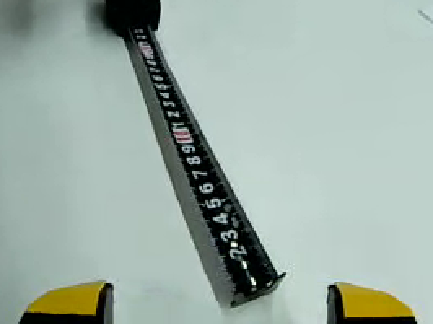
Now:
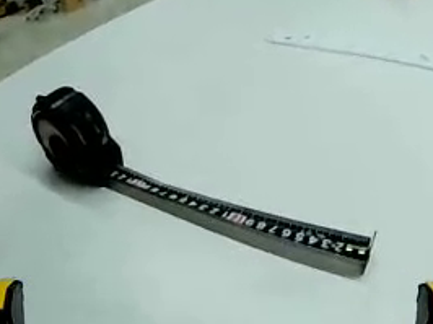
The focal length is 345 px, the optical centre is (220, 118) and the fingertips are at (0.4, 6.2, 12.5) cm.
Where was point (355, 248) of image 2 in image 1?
[250, 271]
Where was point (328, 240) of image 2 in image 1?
[235, 233]
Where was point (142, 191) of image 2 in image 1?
[142, 58]
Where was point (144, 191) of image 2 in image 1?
[143, 59]
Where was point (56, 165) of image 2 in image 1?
out of view
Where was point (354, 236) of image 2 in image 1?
[262, 257]
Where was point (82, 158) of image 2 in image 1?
out of view
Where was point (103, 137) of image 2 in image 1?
out of view
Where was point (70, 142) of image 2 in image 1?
out of view
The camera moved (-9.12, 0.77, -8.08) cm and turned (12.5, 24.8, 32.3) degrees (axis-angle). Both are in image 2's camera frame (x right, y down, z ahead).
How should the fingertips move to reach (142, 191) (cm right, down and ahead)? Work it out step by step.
In image 1: (142, 58)
Lens distortion: small
Corrected for the turn = (142, 58) rotated by (-12.5, -24.8, -32.3) degrees = (-41, 238)
Parallax in x = -41 − 142 = -183 px
Pixels from centre = -41 − 220 = -261 px
Depth = (focal length × move right − pixels from centre × move ahead) ÷ parallax = (345 × (-9.12) − (-261) × (-8.08)) ÷ (-183) = (-3146.4 − 2108.88) ÷ (-183) = -5255.28 ÷ (-183) = 28.7 cm
Right of the camera ≈ -6.7 cm
Down from the camera ≈ 6.3 cm
Offset = (right, down, depth) − fingertips = (-6.7, 6.3, 28.7) − (0.4, 6.2, 12.5) = (-7.1, 0.1, 16.2) cm
Between the fingers? no
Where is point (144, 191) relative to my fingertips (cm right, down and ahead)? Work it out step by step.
In image 1: (143, 59)
Lens distortion: small
Corrected for the turn = (143, 59) rotated by (-12.5, -24.8, -32.3) degrees = (-39, 238)
Parallax in x = -39 − 144 = -183 px
Pixels from centre = -39 − 220 = -259 px
Depth = (focal length × move right − pixels from centre × move ahead) ÷ parallax = (345 × (-9.12) − (-259) × (-8.08)) ÷ (-183) = (-3146.4 − 2092.72) ÷ (-183) = -5239.12 ÷ (-183) = 28.6 cm
Right of the camera ≈ -6.5 cm
Down from the camera ≈ 6.2 cm
Offset = (right, down, depth) − fingertips = (-6.5, 6.2, 28.6) − (0.4, 6.2, 12.5) = (-6.9, 0.0, 16.1) cm
Between the fingers? no
